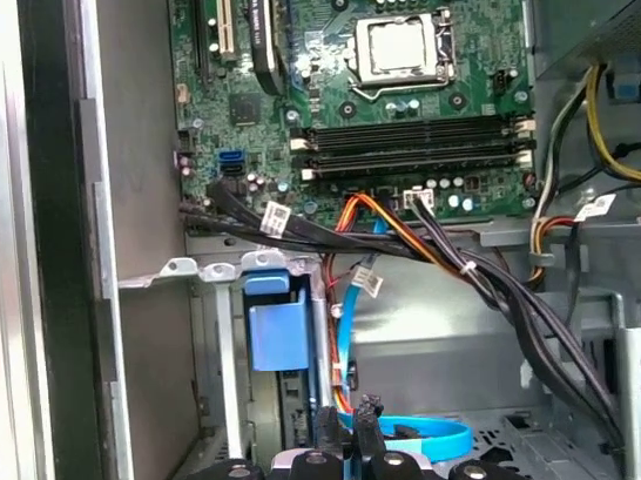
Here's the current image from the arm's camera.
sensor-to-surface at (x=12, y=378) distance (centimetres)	35.4
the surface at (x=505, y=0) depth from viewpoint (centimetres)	31.8
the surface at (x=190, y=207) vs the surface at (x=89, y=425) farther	surface at (x=190, y=207)
